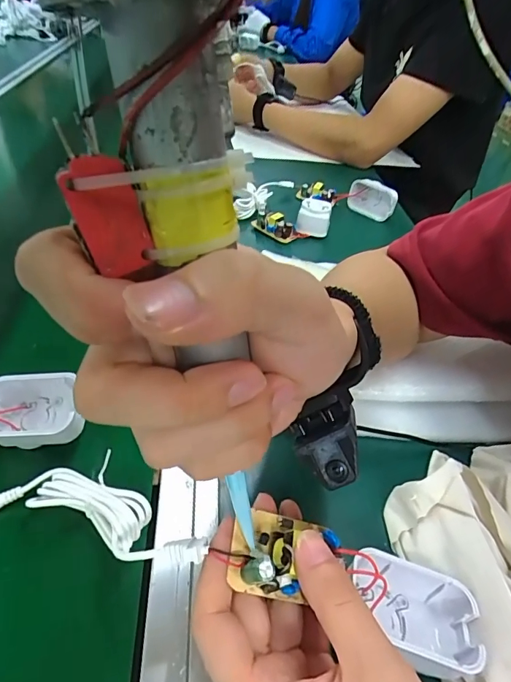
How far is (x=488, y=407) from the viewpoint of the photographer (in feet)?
1.174

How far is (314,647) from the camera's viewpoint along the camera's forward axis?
21.0 cm

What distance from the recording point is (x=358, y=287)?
0.345m

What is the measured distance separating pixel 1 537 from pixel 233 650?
0.581 ft

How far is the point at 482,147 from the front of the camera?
921 mm

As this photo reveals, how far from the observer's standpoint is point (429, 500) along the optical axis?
0.897 feet

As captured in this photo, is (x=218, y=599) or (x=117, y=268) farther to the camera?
(x=218, y=599)

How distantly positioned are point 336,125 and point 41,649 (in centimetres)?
92.1

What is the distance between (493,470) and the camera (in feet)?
1.044

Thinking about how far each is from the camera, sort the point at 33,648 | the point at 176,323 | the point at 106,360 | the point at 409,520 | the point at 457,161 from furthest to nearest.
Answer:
the point at 457,161, the point at 409,520, the point at 33,648, the point at 106,360, the point at 176,323

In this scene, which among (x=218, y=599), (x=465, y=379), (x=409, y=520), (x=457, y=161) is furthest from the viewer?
(x=457, y=161)

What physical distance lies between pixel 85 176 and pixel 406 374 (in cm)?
31.6

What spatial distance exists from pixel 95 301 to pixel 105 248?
0.047 feet

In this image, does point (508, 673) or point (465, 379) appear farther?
point (465, 379)

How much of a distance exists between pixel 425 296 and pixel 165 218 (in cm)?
26.8

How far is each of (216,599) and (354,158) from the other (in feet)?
2.566

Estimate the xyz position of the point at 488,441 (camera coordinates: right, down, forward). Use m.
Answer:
(0.186, 0.080, 0.343)

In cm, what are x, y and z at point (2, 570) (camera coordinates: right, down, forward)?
(-14.9, 13.5, 25.2)

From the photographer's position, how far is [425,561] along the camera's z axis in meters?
0.262

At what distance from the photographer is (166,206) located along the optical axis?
0.350 feet

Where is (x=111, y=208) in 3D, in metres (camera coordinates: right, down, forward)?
(-0.036, -0.033, 0.107)

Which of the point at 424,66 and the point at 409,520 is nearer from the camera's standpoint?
the point at 409,520

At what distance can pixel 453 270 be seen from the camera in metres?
0.314
